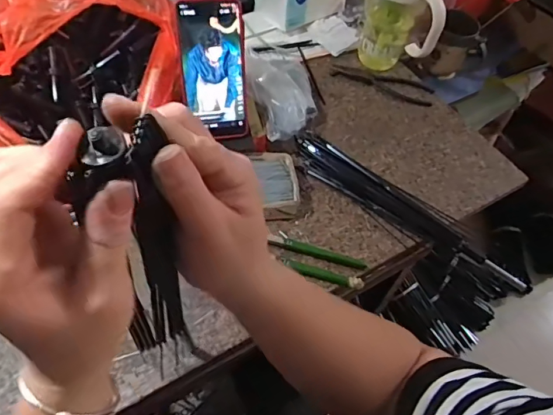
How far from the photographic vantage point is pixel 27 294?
185mm

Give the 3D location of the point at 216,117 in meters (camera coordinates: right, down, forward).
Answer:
(-0.075, -0.115, 0.583)

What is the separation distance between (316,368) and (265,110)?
39.9 cm

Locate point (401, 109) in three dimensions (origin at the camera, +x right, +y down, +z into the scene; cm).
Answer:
(20.7, -16.3, 75.7)

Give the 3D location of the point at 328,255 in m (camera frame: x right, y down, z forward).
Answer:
(0.065, 0.061, 0.575)

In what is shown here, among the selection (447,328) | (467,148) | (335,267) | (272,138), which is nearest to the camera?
(335,267)

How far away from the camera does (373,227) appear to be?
0.61 meters

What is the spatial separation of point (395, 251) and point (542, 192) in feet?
3.98

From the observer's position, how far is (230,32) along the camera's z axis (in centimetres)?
54.3

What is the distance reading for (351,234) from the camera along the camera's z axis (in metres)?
0.60

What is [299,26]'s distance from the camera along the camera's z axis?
0.81m

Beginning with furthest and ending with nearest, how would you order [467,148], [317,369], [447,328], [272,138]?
[447,328]
[467,148]
[272,138]
[317,369]

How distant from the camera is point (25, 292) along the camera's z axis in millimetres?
185

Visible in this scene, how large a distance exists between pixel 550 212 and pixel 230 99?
139.1cm

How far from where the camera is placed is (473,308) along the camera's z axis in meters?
1.30

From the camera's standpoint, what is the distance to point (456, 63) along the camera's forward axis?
862mm

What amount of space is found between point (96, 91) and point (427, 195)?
474 mm

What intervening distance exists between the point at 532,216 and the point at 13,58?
1645mm

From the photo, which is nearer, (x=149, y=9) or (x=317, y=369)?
(x=317, y=369)

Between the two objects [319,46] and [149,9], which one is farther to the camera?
[319,46]

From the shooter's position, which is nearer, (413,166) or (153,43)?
(153,43)

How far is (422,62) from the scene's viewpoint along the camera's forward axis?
892 millimetres

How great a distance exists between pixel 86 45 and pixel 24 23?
4.52 inches
